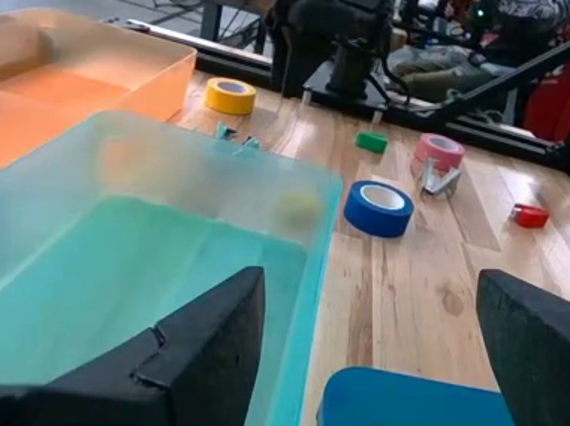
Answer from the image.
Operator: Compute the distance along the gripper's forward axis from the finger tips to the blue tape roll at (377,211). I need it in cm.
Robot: 28.9 cm.
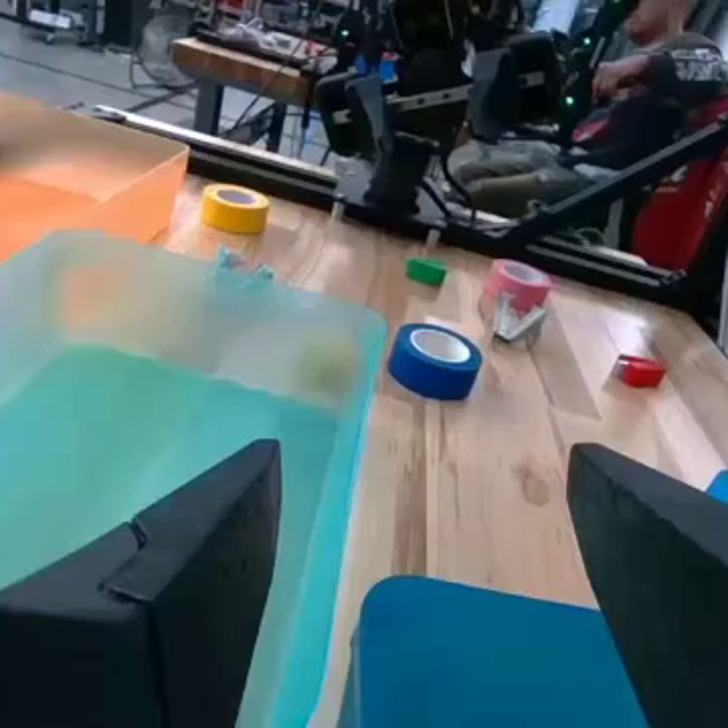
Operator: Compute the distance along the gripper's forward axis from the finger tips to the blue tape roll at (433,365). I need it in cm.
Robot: 29.2 cm.
